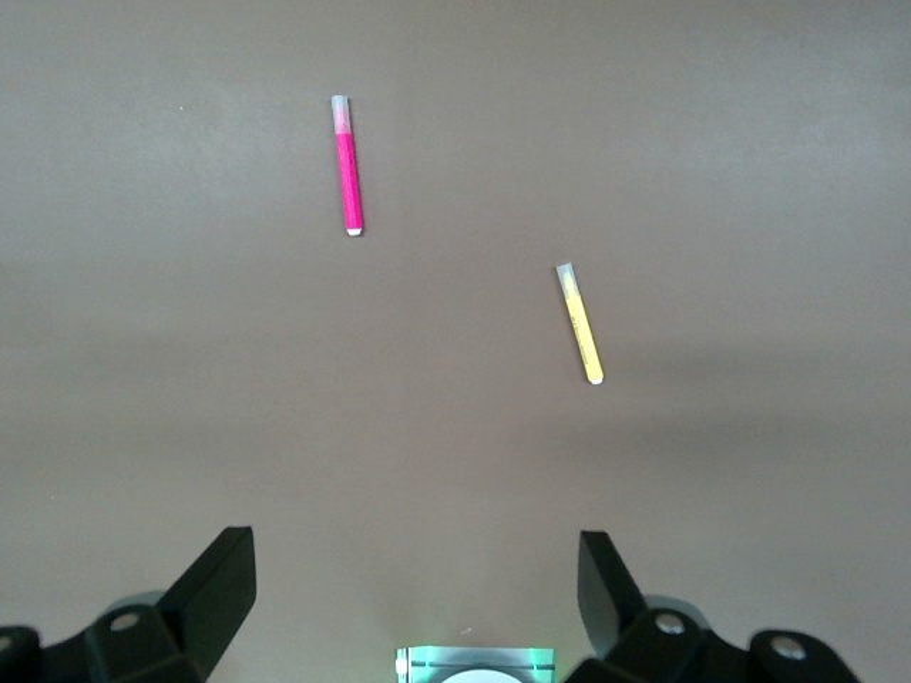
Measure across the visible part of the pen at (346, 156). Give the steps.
Physical size ≈ 13.7 cm
Edge pixels: (339, 95), (355, 235)
Size in the image = √((355 − 339)² + (235 − 95)²) = 141 px
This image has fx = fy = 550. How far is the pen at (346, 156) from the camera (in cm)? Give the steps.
Distance from the camera = focal length × physical size ÷ size in the image = 550 × 13.7 ÷ 141 = 53.4 cm
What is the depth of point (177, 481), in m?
0.63
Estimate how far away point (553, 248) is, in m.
0.57
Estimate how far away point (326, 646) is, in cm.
67.4
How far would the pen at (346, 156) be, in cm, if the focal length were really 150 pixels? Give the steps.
Distance from the camera = focal length × physical size ÷ size in the image = 150 × 13.7 ÷ 141 = 14.6 cm
